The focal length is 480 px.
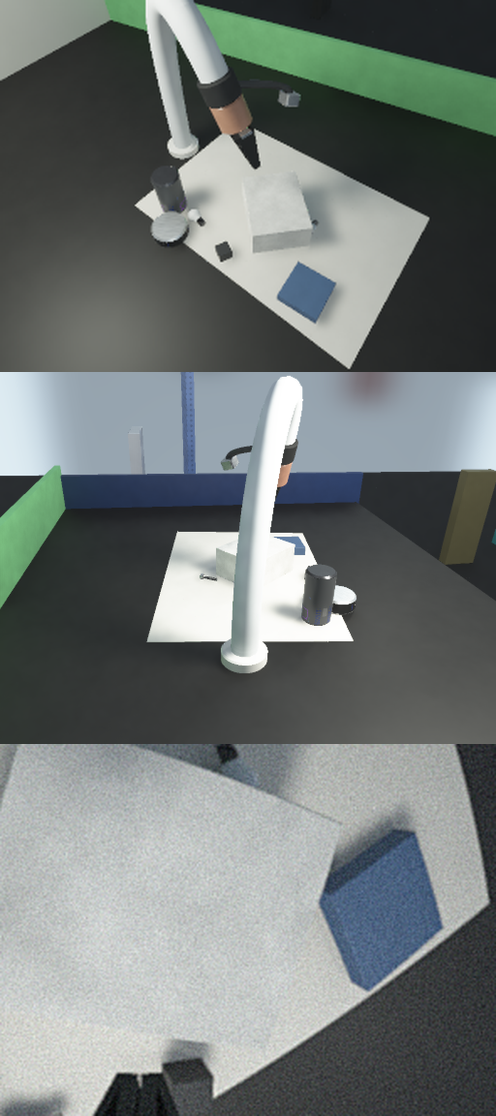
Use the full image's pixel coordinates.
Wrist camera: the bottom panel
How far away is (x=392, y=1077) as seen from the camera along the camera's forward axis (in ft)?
1.480

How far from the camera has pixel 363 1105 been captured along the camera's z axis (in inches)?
17.48

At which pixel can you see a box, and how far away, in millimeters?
(143, 892), 217 millimeters

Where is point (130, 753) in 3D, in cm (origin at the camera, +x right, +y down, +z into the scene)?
(-5.0, -7.8, 19.8)

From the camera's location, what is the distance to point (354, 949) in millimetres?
349

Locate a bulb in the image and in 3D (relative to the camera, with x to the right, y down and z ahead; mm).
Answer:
(234, 763), at (-6, -101, 282)

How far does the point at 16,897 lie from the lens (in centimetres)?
19.2

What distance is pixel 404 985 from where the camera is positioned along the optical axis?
421 mm

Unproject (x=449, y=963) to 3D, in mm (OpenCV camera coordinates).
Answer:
(198, 31, 443)

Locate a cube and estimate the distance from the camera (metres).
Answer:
(190, 1084), 0.313 metres

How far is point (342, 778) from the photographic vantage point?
0.338 m

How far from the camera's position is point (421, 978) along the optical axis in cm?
42.9

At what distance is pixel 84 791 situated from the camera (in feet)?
0.635
